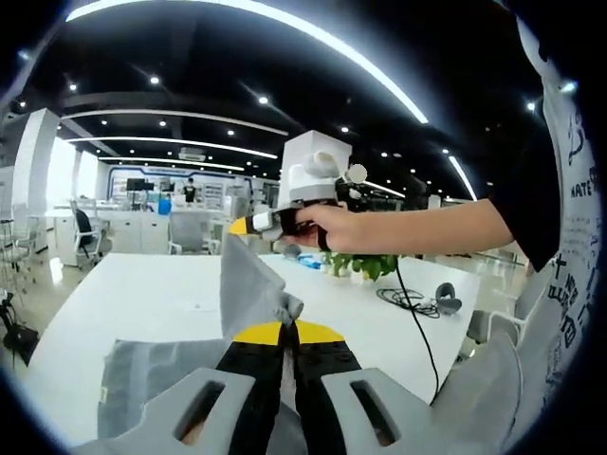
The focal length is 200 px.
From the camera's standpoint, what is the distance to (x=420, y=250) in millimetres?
202

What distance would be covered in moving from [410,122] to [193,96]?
12.867 ft

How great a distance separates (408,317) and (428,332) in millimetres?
117

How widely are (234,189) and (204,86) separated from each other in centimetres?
349.2

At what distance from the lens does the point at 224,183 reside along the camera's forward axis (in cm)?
561.6

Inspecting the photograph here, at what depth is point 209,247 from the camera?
247.8 cm

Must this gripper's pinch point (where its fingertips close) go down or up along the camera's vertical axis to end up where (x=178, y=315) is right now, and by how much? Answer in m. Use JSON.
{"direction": "down", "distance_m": 0.190}

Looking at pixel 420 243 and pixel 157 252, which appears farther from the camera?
pixel 157 252

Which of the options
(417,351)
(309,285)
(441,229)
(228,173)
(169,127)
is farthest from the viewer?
(228,173)

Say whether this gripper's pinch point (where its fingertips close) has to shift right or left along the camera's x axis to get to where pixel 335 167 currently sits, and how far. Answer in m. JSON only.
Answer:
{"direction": "right", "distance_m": 0.059}

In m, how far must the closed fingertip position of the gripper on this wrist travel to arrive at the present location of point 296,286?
0.73

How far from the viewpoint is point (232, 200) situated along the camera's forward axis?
3.76 metres

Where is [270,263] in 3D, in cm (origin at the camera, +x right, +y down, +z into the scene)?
(-14.3, 18.7, 111.6)

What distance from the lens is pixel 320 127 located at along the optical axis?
3757 millimetres

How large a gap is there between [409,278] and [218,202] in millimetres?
5536

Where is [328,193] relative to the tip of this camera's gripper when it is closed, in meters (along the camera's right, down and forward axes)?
(0.047, -0.101, 0.146)

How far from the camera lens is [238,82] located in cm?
245.3

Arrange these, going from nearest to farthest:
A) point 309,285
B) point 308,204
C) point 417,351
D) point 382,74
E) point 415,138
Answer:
point 308,204, point 417,351, point 309,285, point 382,74, point 415,138

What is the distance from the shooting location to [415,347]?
41.9 centimetres

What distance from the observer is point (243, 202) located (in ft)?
12.33

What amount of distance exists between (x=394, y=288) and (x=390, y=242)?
2.686 feet

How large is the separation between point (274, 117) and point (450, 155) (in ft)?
12.99

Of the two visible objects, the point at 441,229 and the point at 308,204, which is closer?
the point at 441,229

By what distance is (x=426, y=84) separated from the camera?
173.6 cm

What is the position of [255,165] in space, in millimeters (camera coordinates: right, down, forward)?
(-1193, -1917, 5626)

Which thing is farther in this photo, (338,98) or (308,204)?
(338,98)

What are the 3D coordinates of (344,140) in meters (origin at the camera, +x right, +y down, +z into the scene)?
(1.088, -2.017, 4.111)
